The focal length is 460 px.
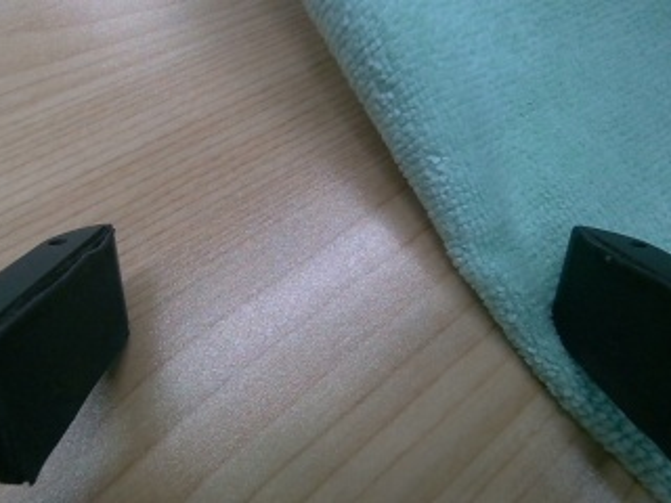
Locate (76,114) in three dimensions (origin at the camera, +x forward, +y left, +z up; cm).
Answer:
(11.5, 6.8, 3.6)

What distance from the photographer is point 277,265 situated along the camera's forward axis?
10.2 centimetres

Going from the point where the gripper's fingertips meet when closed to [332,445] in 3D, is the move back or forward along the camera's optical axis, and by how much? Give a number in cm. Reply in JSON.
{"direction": "back", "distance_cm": 1.9}

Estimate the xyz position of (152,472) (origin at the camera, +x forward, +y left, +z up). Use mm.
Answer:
(84, 35, -42)

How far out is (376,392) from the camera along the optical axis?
9.3cm

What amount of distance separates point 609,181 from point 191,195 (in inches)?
3.80

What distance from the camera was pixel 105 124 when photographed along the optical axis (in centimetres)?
11.4

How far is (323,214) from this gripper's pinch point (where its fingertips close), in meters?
0.004

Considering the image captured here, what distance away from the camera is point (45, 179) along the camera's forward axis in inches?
4.19

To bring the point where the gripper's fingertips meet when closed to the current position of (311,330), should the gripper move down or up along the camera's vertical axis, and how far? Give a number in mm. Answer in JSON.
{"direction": "down", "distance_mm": 21}

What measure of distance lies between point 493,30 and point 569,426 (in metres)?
0.095

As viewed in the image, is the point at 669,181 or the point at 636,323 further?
the point at 669,181

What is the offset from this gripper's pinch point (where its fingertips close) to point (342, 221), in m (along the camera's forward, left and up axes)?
(0.000, -0.003, 0.003)

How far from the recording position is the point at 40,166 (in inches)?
4.24

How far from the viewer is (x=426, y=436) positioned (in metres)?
0.090

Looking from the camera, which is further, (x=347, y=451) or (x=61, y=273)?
(x=347, y=451)

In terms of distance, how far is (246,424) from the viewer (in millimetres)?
88

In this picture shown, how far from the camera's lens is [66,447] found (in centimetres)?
8.4

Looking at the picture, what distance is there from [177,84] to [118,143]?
2.3 cm

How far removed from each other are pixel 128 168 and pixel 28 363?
0.063m

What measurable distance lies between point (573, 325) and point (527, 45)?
7.6 cm

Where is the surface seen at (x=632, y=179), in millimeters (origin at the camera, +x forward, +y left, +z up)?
(107, -68, 17)

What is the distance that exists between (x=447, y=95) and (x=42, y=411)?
9.6 cm

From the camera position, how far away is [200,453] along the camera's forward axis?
0.086 meters

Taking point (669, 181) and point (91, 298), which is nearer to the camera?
point (91, 298)
